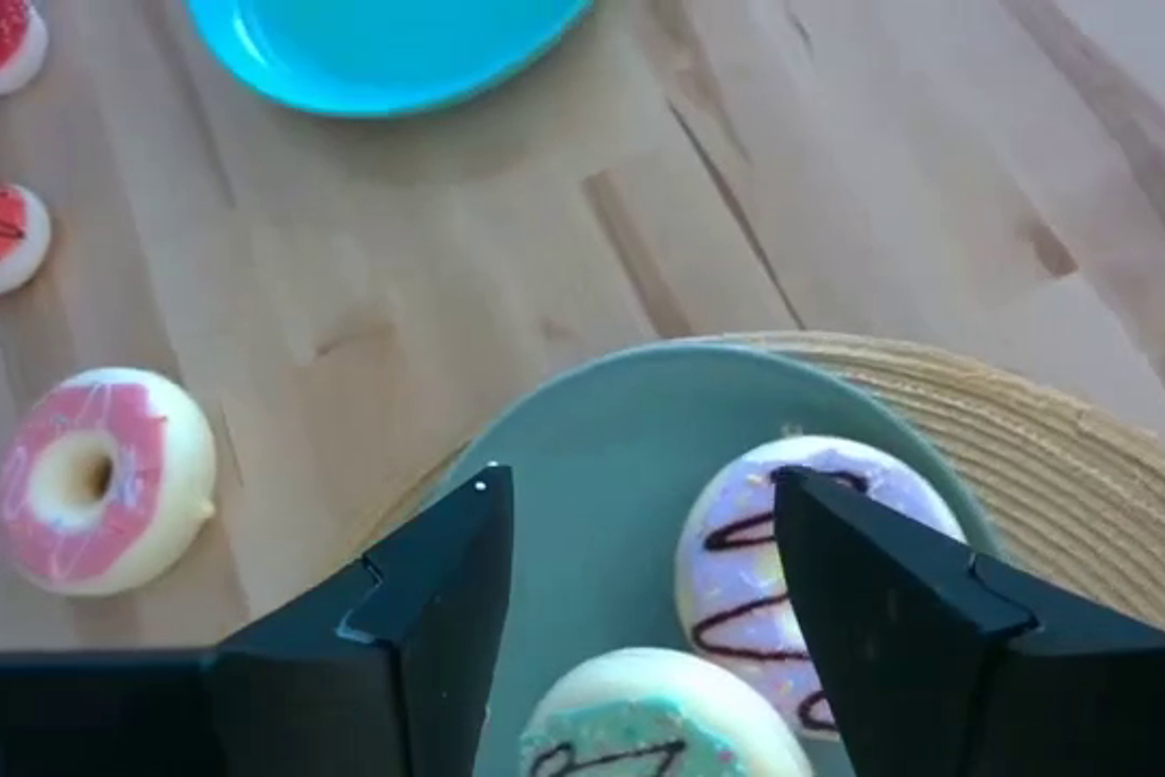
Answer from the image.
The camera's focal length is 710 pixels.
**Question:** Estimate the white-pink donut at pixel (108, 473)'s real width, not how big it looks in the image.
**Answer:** 76 millimetres

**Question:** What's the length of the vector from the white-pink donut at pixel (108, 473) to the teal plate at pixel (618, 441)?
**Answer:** 191 millimetres

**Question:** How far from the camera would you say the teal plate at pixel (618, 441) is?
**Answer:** 234 millimetres

